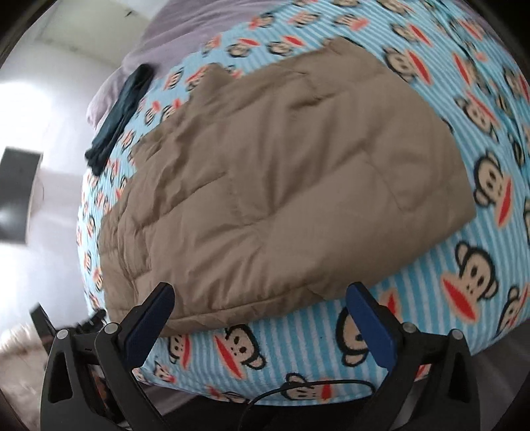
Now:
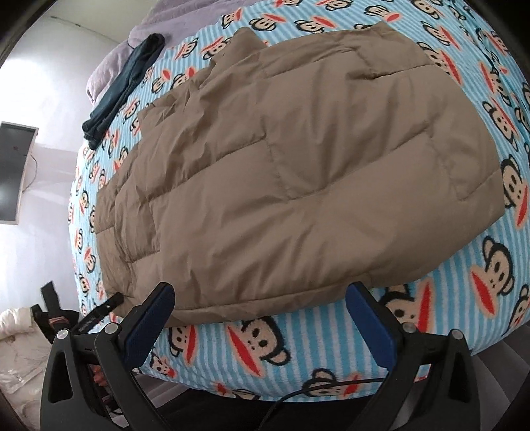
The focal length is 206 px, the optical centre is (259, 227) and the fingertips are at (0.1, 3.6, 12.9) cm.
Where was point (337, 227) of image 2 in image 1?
[278, 248]
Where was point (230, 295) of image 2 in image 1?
[204, 305]
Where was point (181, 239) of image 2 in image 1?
[166, 259]
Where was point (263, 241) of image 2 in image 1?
[224, 260]
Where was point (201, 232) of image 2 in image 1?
[181, 253]
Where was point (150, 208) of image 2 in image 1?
[143, 234]
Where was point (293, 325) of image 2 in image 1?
[265, 333]
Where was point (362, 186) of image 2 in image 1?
[300, 210]
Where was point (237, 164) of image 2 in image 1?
[205, 198]
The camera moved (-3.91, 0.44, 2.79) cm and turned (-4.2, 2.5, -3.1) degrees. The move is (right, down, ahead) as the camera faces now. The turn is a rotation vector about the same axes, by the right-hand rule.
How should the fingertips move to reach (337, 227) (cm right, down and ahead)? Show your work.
Same point in image 1: (278, 248)
Lens distortion: small
With the camera's turn undone = (278, 248) rotated by (4.2, -2.5, 3.1) degrees = (268, 234)
Shift in x = 268 − 337 = -69 px
Pixels from centre = 268 − 259 = 9 px
Depth = (focal length × move right − pixels from centre × move ahead) / shift = (206 × (-3.91) − 9 × 2.79) / (-69) = (-805.46 − 25.11) / (-69) = -830.57 / (-69) = 12.0 cm
Right of the camera ≈ 4.8 cm
Down from the camera ≈ 0.0 cm
From the fingertips = (right, down, depth) − fingertips = (4.8, 0.0, 12.0) − (0.1, 3.6, 12.9) = (4.7, -3.6, -0.9) cm
Between the fingers? no
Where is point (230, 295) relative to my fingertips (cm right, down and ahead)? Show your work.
Same point in image 1: (204, 305)
Lens distortion: too large to triangulate
Estimated depth ≈ 14.8 cm
Right of the camera ≈ -2.1 cm
Down from the camera ≈ 5.1 cm
From the fingertips = (right, down, depth) − fingertips = (-2.1, 5.1, 14.8) − (0.1, 3.6, 12.9) = (-2.2, 1.5, 1.9) cm
Between the fingers? no
